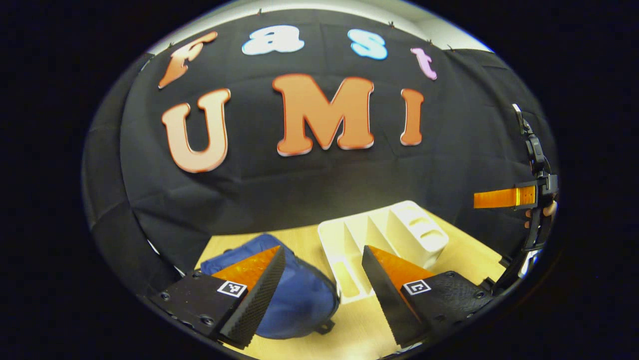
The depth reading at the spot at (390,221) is 47.9 cm.
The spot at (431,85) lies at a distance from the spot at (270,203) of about 89.2 cm.
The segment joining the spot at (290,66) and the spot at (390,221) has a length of 67.4 cm.
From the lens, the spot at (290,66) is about 38.4 cm away.
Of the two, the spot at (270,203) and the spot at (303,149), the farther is the spot at (270,203).
